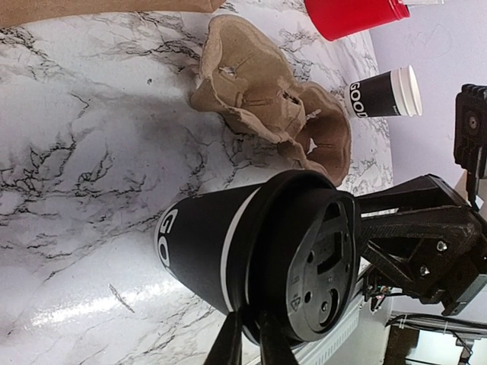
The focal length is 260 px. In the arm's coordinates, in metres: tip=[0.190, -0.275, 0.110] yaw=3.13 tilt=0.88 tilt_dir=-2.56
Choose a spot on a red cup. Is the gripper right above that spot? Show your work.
Red cup: at (337, 19)
Going straight down, the gripper lands at: (216, 304)
Gap right in the picture ≈ 0.272 m
Gap up in the picture ≈ 0.324 m
Picture right, in the arm's axes = (cos(yaw), sin(yaw)) = (cos(3.13), sin(3.13)) = (-1.000, 0.012)
Picture up, in the arm's axes = (-sin(yaw), cos(yaw)) = (-0.012, -1.000)
Move = gap right × picture right + gap up × picture up = 0.272 × (-1.000, 0.012) + 0.324 × (-0.012, -1.000) = (-0.276, -0.321) m
New position = tip + move = (0.190, -0.275) + (-0.276, -0.321) = (-0.086, -0.596) m
Length of the move = √((-0.276)² + (-0.321)²) = 0.423 m
Lined up (within 0.02 m)? 0.423 ≥ 0.02, so no
